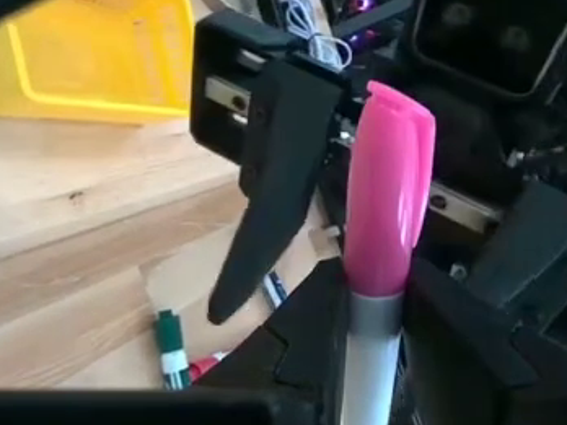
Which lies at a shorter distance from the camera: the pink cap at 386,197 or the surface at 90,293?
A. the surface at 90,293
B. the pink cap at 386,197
B
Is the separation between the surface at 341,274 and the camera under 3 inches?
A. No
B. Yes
A
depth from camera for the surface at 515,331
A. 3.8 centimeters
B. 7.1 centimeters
B
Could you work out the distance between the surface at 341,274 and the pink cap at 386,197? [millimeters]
16 millimeters.
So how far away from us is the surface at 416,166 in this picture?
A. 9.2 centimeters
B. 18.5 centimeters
A
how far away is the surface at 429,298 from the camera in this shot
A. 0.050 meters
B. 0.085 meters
B
